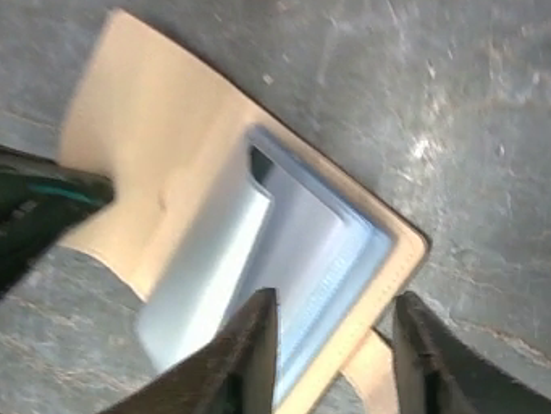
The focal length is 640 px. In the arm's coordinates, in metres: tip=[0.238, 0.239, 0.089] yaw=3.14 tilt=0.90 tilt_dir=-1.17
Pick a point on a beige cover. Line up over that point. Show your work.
Beige cover: at (157, 122)
Spot straight below the gripper: (437, 262)
Offset right in the image ~ -0.121 m
Offset up in the image ~ 0.054 m
Image right, in the arm's axes = (cos(yaw), sin(yaw)) = (cos(3.14), sin(3.14)) = (-1.000, 0.002)
Image up, in the arm's axes = (-sin(yaw), cos(yaw)) = (-0.002, -1.000)
Move = offset right * image right + offset up * image up = -0.121 * (-1.000, 0.002) + 0.054 * (-0.002, -1.000) = (0.121, -0.054) m
New position = tip + move = (0.238, 0.239) + (0.121, -0.054) = (0.359, 0.185) m
Distance to move = sqrt(0.121**2 + (-0.054)**2) = 0.133 m
Already lined up (within 0.02 m)? 0.133 >= 0.02, so no
